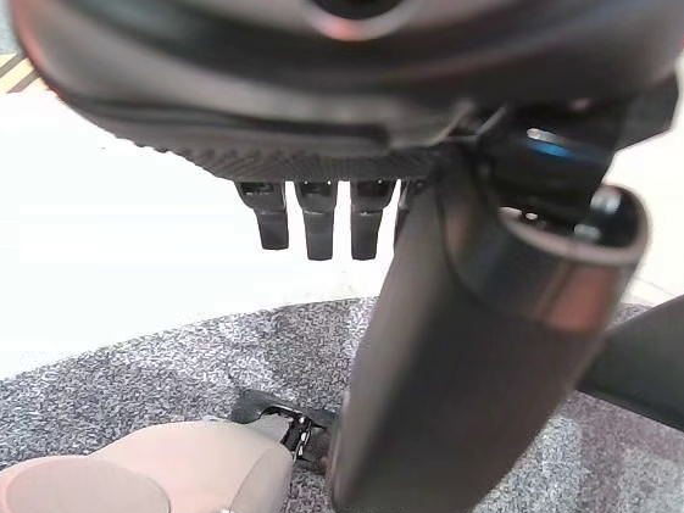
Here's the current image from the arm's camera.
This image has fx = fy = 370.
<question>From the camera's viewpoint, is the spot at pixel (284,179) closer in than the spot at pixel (56,494)? (yes/no)</question>
<answer>Yes.</answer>
<question>closest to cam between the spot at pixel (123,345) and the spot at pixel (391,373)?</question>
<answer>The spot at pixel (391,373).</answer>
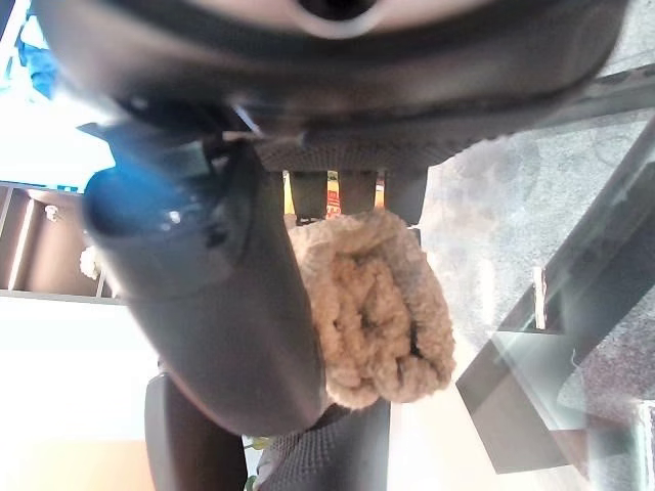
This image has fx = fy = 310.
<question>closest to cam between the spot at pixel (268,250) and the spot at pixel (273,427)?</question>
<answer>The spot at pixel (268,250).</answer>
